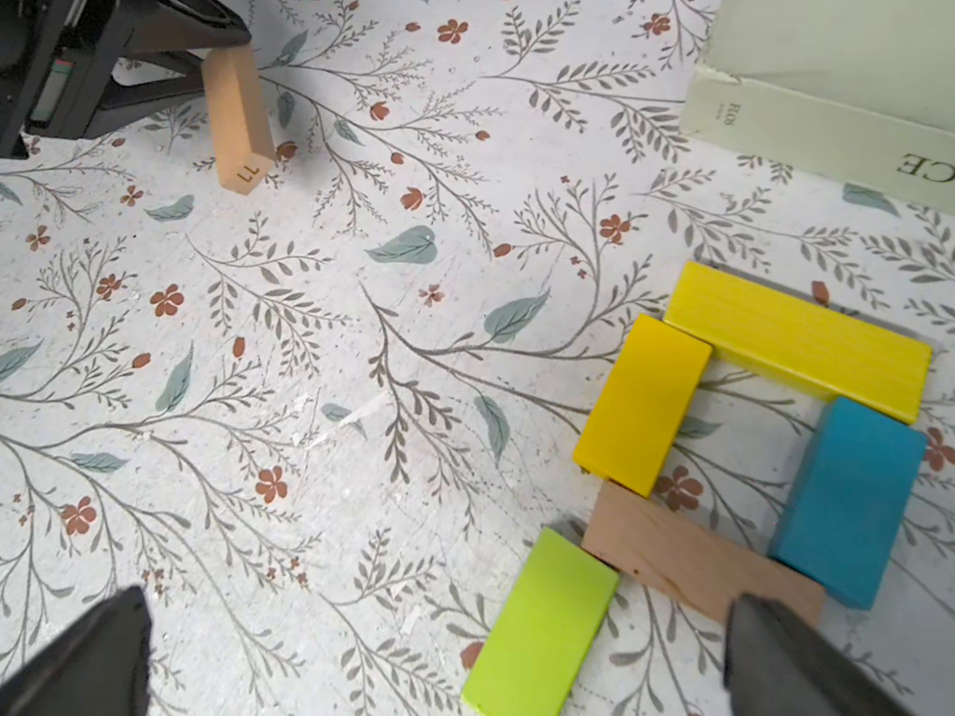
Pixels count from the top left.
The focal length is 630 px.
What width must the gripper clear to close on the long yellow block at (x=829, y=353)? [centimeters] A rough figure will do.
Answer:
3
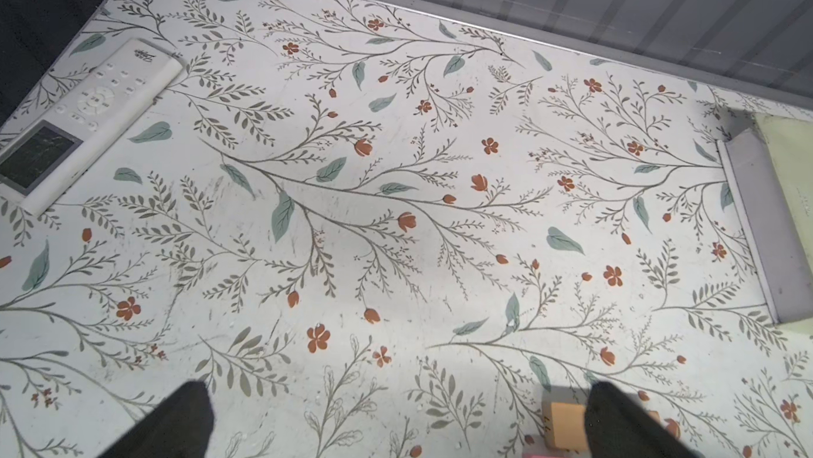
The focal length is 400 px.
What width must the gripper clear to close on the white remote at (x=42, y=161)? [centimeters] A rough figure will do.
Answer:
5
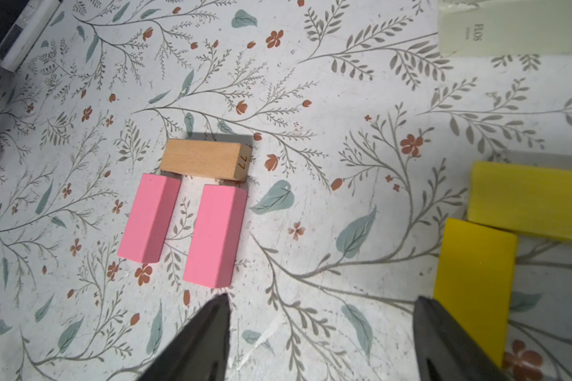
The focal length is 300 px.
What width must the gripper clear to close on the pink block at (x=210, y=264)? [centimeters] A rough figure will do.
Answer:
3
